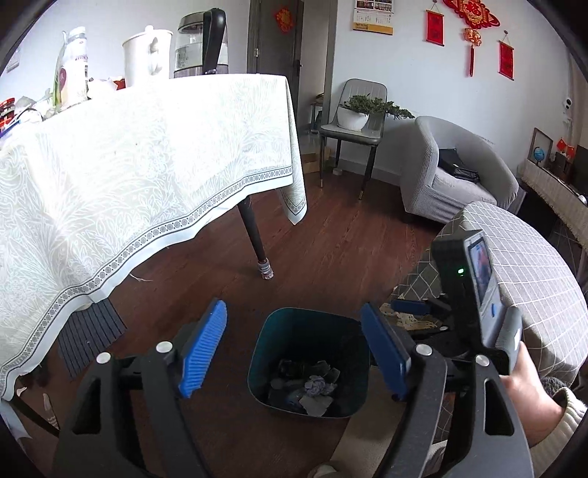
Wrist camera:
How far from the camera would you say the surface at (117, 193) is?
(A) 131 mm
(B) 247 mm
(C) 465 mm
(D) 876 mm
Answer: B
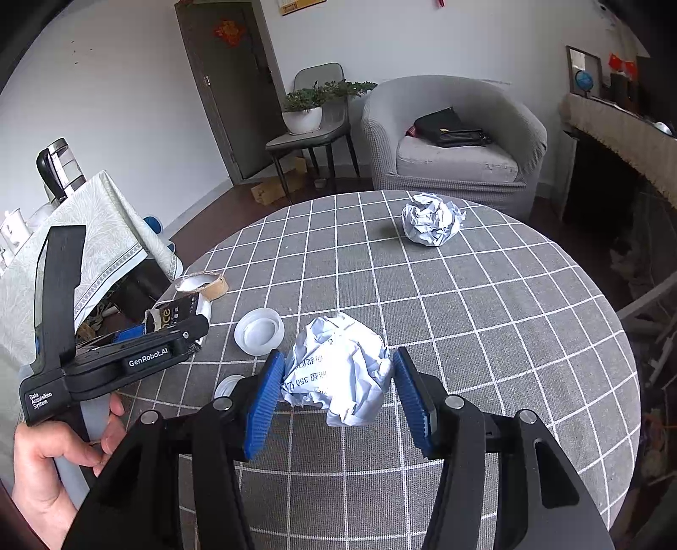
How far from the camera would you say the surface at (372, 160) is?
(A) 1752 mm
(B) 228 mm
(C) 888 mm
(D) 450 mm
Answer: C
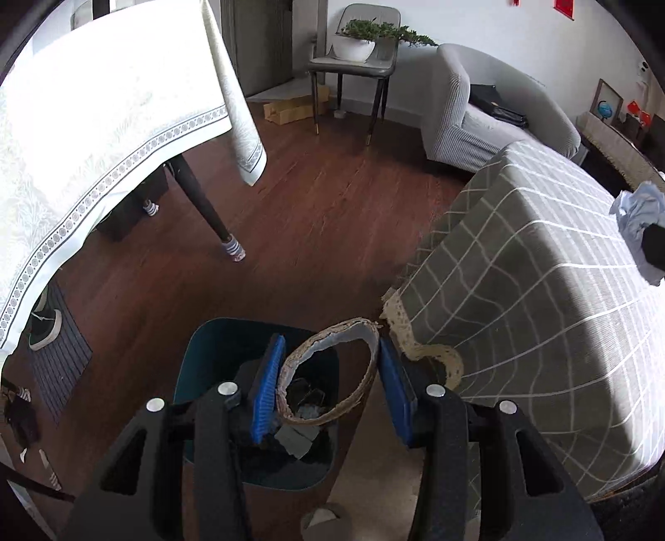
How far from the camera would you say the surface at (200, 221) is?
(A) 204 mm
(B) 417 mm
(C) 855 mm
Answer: C
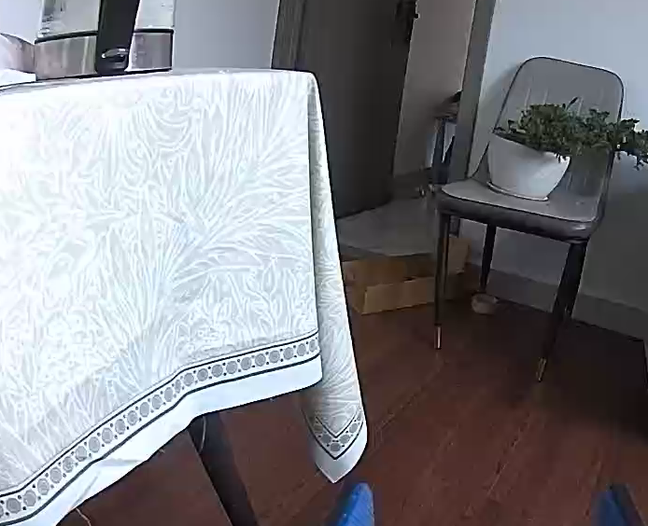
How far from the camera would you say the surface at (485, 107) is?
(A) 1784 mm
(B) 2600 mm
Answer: A
